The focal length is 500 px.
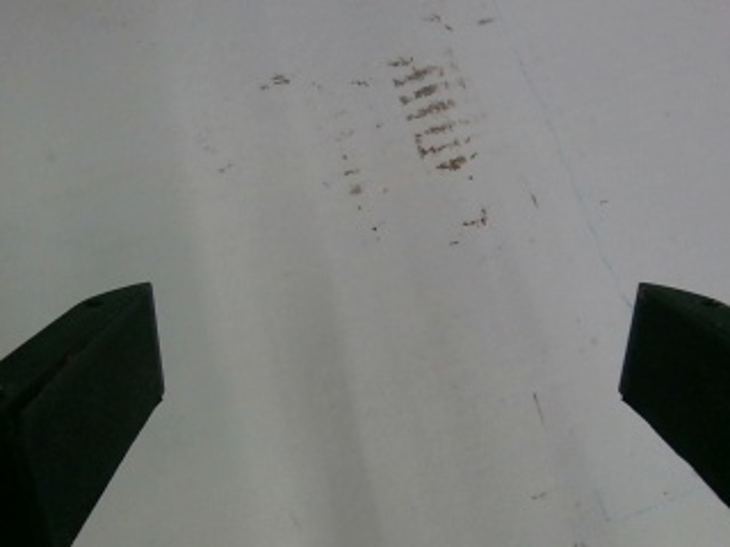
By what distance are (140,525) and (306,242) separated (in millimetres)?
146

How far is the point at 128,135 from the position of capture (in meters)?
0.248

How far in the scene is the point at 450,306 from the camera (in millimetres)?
248

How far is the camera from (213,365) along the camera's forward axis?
228 millimetres

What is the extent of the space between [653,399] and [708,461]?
1.3 cm

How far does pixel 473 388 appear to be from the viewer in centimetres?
24.1

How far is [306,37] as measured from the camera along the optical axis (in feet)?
0.896

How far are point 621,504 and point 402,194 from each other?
0.182 meters

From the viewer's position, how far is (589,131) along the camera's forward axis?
0.924 ft

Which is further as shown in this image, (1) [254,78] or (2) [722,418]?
(1) [254,78]

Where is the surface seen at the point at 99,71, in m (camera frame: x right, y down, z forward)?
(-0.140, -0.106, 0.253)

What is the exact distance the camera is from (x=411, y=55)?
10.97 inches

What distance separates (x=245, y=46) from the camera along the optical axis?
10.51 inches

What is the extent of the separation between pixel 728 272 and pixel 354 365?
20.8cm

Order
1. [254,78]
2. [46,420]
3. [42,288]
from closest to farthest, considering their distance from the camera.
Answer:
[46,420] → [42,288] → [254,78]

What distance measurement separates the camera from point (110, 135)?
24.6cm

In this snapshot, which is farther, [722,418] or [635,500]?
[635,500]

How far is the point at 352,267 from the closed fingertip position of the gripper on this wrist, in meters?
0.135

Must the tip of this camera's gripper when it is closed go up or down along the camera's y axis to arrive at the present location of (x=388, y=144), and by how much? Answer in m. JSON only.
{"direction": "up", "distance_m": 0.075}

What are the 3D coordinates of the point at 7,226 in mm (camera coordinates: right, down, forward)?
(-171, -22, 230)

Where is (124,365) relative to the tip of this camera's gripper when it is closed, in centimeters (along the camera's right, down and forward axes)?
(-4.4, 0.9, -3.4)

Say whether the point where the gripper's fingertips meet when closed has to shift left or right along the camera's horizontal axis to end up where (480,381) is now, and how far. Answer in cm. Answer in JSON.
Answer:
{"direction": "right", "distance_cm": 5.1}

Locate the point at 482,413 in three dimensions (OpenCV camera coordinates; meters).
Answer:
(0.056, 0.067, 0.238)

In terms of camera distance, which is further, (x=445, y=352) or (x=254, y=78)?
(x=254, y=78)

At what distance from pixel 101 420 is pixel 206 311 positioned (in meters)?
0.164

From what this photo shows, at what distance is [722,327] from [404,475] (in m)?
0.176

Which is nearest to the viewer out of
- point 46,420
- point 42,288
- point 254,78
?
point 46,420
